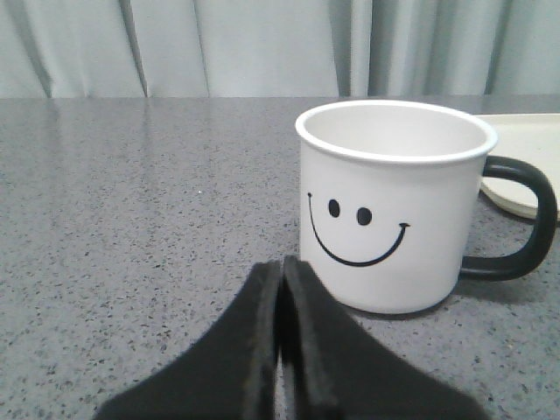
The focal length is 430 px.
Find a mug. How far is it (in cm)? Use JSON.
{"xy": [394, 170], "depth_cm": 17.2}
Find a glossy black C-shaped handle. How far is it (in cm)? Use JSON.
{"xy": [514, 266], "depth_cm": 20.9}
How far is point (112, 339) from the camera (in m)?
0.203
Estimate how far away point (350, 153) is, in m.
0.176
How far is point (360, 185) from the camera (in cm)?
18.2
